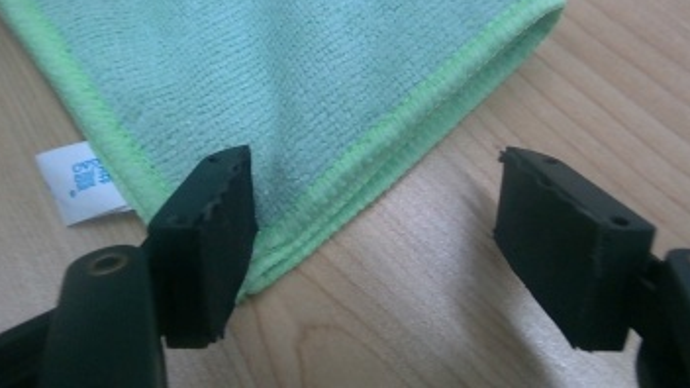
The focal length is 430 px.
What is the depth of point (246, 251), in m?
0.084
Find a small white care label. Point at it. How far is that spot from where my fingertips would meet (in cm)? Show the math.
Where the fingertips would meet: pixel (373, 185), depth ≈ 11.2 cm
Small white care label: pixel (79, 183), depth ≈ 10.0 cm
Forward = object depth − fingertip depth = 10.0 − 11.2 = -1.2 cm
Right of the fingertips ≈ -7.1 cm
Down from the fingertips ≈ -0.1 cm
Straight-line distance = √(forward² + right² + down²) = √((-1.2)² + (-7.1)² + (-0.1)²) = 7.2 cm
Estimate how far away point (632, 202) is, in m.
0.111
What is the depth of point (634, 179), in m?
0.114
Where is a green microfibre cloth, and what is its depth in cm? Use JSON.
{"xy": [308, 40], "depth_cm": 10.0}
